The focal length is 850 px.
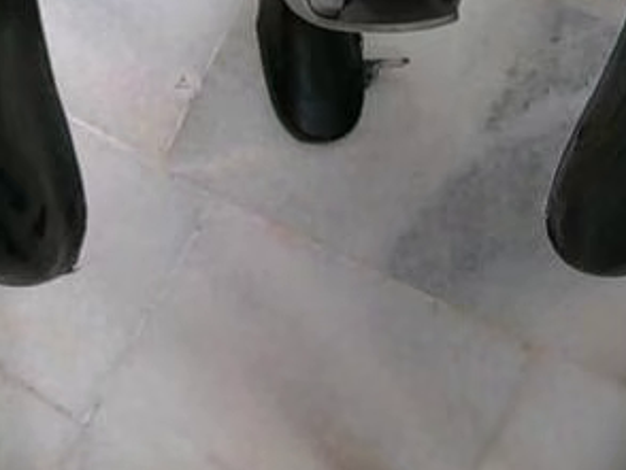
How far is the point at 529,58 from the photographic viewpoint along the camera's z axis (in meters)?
0.647

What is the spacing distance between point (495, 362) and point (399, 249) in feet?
0.369

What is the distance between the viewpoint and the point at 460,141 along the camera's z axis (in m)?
0.640

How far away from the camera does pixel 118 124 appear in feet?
2.004

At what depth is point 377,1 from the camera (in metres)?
0.362

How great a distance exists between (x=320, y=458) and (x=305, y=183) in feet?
0.665

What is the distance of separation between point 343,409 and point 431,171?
0.188 m

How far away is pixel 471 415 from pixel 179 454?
0.219 metres

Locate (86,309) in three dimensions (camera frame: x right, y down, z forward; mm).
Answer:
(-163, 54, 606)

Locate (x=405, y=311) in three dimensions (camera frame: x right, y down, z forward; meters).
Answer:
(0.068, 0.058, 0.631)

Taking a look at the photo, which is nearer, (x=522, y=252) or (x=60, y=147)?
(x=60, y=147)

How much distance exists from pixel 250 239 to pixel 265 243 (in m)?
0.011

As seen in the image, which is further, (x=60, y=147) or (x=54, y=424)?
(x=54, y=424)

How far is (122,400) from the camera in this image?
1.991 ft

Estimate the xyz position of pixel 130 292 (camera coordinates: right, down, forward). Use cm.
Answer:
(-13.1, 4.2, 61.0)

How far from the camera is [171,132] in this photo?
0.615m

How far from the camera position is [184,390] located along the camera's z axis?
0.612 meters

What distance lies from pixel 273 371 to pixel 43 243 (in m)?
0.539

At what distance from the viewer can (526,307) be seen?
2.105 ft

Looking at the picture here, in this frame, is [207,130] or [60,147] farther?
[207,130]

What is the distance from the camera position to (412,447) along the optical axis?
0.629 metres
